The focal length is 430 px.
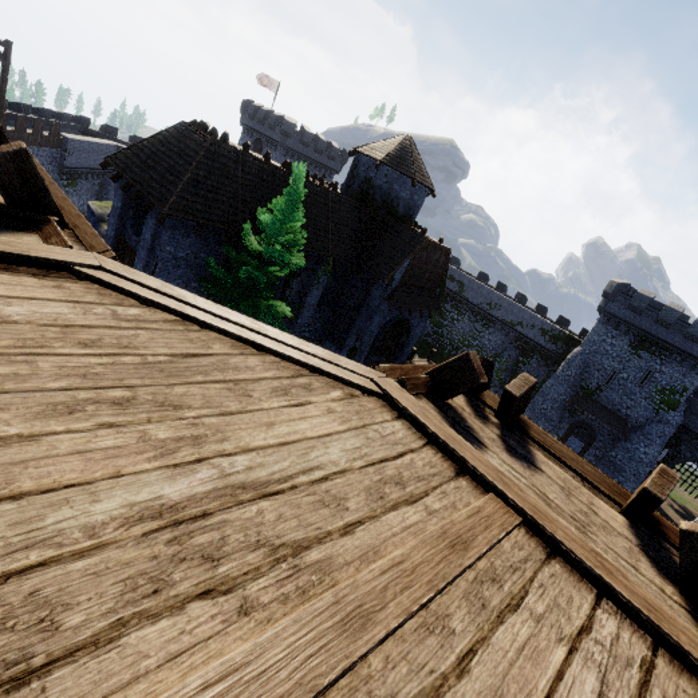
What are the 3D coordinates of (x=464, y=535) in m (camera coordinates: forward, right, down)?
(2.18, 0.61, 0.97)

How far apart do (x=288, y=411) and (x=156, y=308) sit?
49.8 inches

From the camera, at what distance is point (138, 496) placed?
1658mm

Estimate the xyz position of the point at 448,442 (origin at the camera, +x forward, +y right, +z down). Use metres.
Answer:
(2.92, 0.70, 0.65)

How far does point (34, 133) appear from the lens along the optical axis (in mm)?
36547

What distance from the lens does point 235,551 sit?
1.61 m

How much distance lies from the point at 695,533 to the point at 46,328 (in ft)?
12.8

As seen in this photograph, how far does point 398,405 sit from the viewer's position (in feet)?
10.5

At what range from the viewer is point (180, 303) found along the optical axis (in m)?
3.20

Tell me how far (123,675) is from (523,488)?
8.25 ft

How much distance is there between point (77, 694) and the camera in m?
1.08

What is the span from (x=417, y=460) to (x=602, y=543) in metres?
1.34

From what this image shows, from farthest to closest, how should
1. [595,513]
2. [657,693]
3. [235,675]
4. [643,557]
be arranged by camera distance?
[595,513] > [643,557] > [657,693] > [235,675]

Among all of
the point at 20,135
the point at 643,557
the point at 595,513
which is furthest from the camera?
the point at 20,135

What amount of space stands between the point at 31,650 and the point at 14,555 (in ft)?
0.99

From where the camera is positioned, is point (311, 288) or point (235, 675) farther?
point (311, 288)

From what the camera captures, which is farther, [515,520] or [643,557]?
[643,557]

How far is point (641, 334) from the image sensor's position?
37.8m

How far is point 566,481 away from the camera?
3287 mm

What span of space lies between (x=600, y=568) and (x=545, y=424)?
45.0m

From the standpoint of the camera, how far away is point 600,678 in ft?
5.69

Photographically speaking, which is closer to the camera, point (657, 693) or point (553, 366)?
point (657, 693)

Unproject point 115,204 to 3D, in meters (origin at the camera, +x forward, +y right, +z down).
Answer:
(21.86, -11.25, -7.01)
